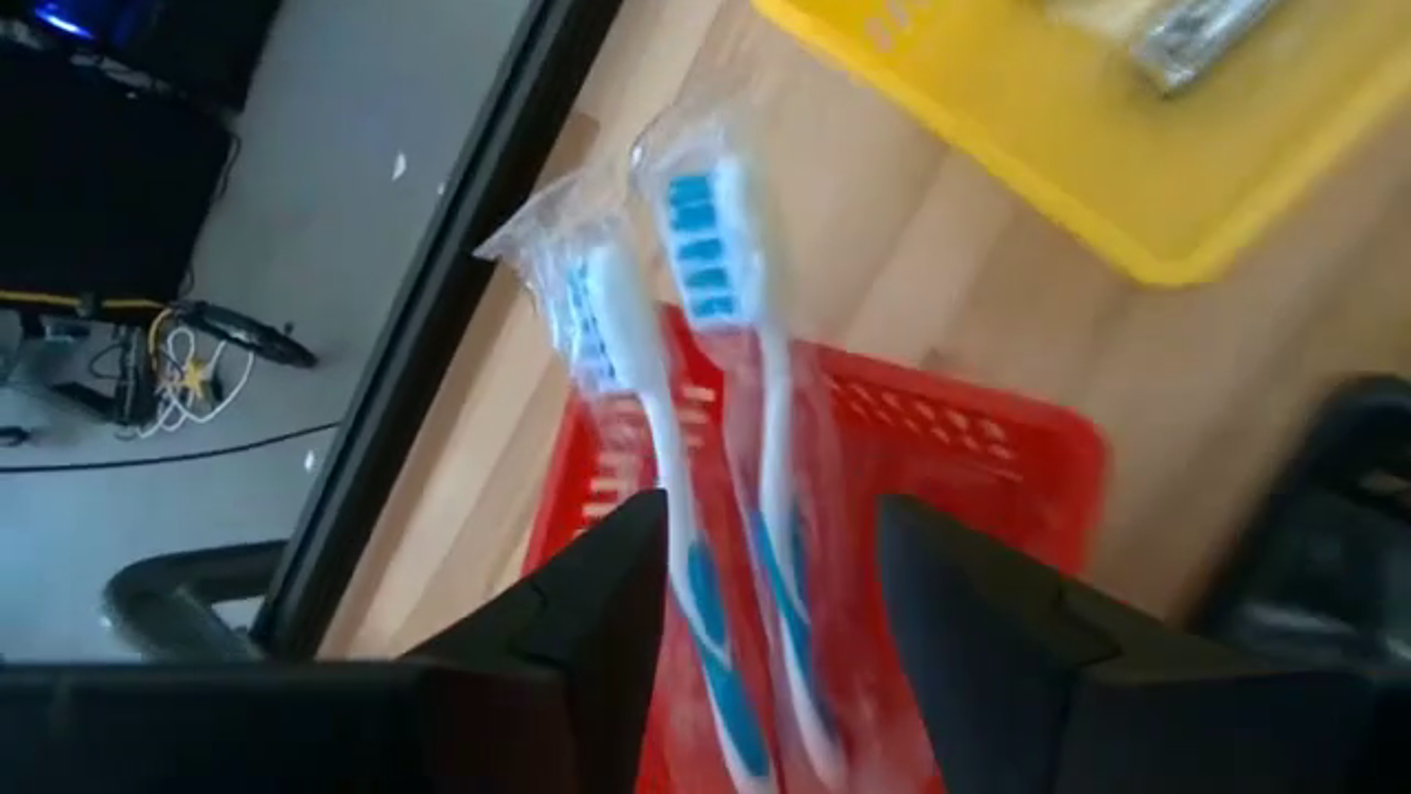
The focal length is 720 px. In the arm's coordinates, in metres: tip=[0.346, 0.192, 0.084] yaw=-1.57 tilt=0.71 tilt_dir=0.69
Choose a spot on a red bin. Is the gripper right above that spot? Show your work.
Red bin: pixel (968, 477)
Going straight down, the gripper lands at: (915, 528)
Error right in the picture ≈ 0.021 m
Error up in the picture ≈ 0.010 m
Picture right, in the arm's axes = (cos(yaw), sin(yaw)) = (cos(-1.57), sin(-1.57)) = (0.001, -1.000)
Picture up, in the arm's axes = (-sin(yaw), cos(yaw)) = (1.000, 0.001)
Move = error right × picture right + error up × picture up = 0.021 × (0.001, -1.000) + 0.010 × (1.000, 0.001) = (0.010, -0.021) m
Goal = tip + move = (0.346, 0.192) + (0.010, -0.021) = (0.356, 0.171) m
Length of the move = √(0.010² + (-0.021)²) = 0.023 m
Lined up (within 0.02 m)? 0.023 ≥ 0.02, so no
